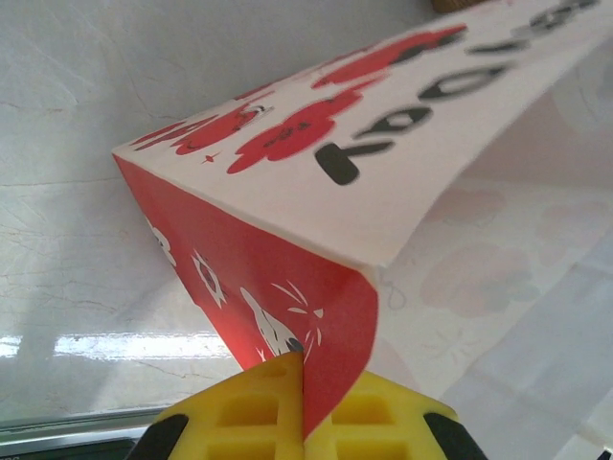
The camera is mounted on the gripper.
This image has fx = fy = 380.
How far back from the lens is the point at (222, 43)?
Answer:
Around 300 millimeters
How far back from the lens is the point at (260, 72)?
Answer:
Around 317 millimeters
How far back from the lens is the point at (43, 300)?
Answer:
Around 259 millimeters
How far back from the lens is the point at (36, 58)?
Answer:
Around 245 millimeters
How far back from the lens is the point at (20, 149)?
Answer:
Around 245 millimeters
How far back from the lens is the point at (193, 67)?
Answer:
Around 292 millimeters
